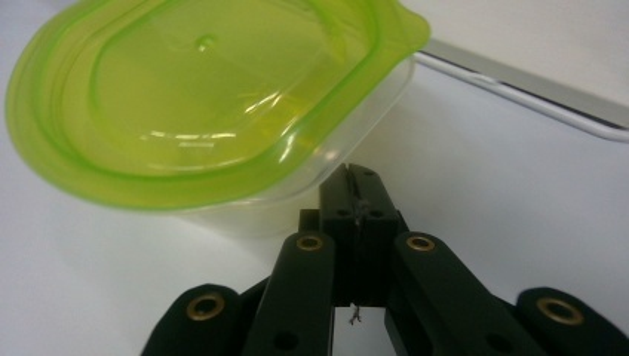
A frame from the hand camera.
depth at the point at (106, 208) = 12.9 centimeters
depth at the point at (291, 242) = 7.2 centimeters
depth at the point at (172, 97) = 16.3 centimeters
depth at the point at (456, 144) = 13.4 centimeters
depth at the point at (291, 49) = 16.9 centimeters
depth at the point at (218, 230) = 12.4 centimeters
